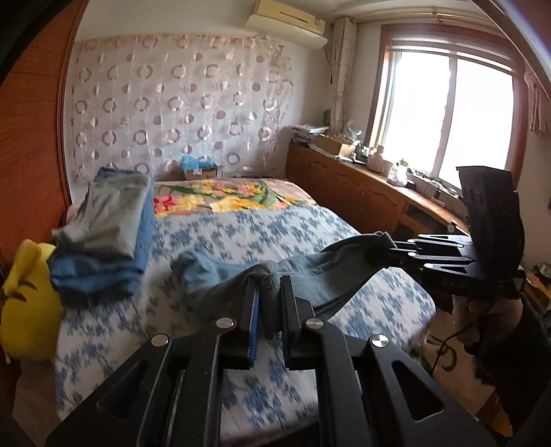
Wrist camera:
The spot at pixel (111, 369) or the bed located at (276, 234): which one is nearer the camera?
spot at pixel (111, 369)
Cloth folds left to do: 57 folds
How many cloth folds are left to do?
57 folds
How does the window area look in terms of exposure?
Very bright and overexposed
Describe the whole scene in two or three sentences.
This is a bedroom with a large bed covered in a white sheet with a small dark print, and a blue-grey cloth is raised above it beside black mechanical equipment. Folded or stacked blue and grey bedding and a yellow soft item sit on the left. On the right, a wooden cabinet holding assorted items runs beneath a bright window.
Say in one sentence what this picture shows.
A black gripper reaches over a bed with a patterned sheet, where a blue-grey cloth is partly lifted up.
